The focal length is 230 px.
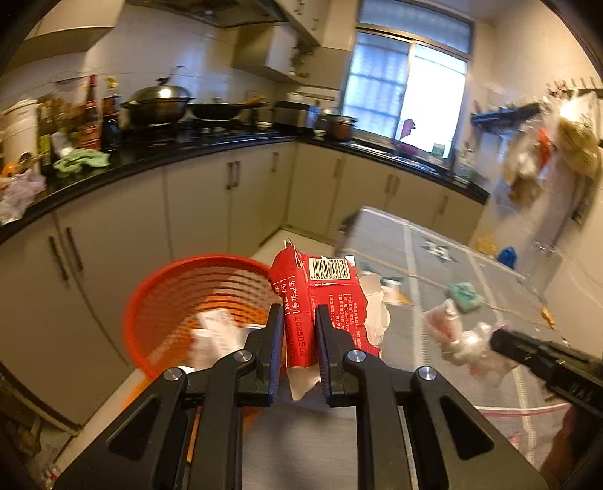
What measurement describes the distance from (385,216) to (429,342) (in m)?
0.404

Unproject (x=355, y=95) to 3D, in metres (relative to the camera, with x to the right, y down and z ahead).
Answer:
(0.524, -1.474, 1.791)

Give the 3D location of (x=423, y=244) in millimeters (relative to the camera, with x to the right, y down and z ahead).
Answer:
(295, -15, 498)

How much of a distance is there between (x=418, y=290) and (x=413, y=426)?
1.076 ft

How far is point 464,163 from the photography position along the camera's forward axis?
57.71 inches

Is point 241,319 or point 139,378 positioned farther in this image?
point 139,378

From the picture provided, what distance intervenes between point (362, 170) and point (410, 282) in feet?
4.238

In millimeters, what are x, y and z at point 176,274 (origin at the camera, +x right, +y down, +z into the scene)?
(-167, 32, 279)

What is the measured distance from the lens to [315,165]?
1573 mm

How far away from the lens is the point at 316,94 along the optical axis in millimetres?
1763

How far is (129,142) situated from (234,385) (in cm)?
103.3

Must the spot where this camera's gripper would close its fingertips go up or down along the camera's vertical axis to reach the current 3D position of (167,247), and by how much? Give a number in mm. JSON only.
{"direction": "up", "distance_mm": 45}

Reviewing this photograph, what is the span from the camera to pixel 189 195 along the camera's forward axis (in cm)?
76.8

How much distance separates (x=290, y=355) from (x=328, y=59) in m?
2.312

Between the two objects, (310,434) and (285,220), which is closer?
(310,434)

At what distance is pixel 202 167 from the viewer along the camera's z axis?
779mm

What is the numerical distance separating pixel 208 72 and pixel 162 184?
1051 mm

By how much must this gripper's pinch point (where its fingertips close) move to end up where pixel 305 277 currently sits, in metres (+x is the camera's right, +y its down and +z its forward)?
(0.003, -0.020, -0.003)

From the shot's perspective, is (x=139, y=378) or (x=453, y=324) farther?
(x=139, y=378)

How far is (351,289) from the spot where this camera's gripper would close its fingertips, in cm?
3.7

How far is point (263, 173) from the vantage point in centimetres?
124.9

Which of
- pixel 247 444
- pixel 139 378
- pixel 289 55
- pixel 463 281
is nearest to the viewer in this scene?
pixel 247 444

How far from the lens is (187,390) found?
0.061m

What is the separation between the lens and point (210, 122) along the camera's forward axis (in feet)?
3.486

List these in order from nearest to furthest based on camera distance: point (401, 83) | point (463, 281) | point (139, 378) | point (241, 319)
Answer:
point (241, 319), point (463, 281), point (139, 378), point (401, 83)

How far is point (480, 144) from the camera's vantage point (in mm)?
1313

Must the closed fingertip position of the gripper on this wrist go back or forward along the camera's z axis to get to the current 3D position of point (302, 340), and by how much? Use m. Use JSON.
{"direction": "back", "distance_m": 0.021}
